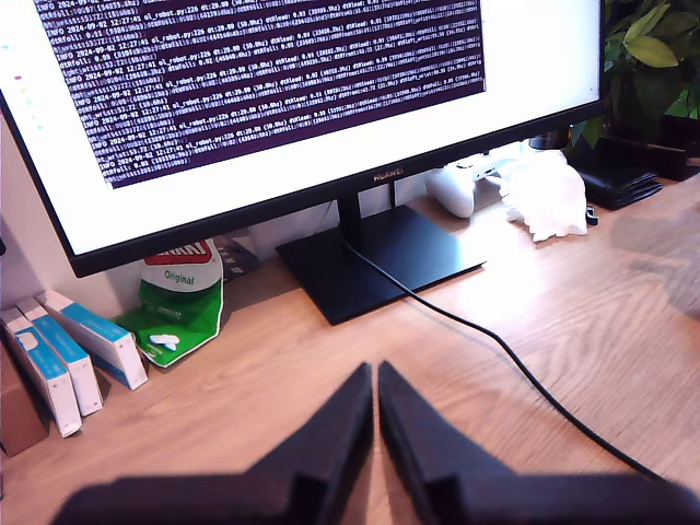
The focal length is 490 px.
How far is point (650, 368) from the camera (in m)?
0.380
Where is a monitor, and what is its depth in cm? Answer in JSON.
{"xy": [176, 123], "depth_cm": 38.4}
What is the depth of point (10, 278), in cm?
48.2
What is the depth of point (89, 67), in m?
0.347
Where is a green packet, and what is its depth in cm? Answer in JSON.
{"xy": [176, 319], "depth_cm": 51.0}
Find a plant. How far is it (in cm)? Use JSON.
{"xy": [652, 44], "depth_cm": 55.8}
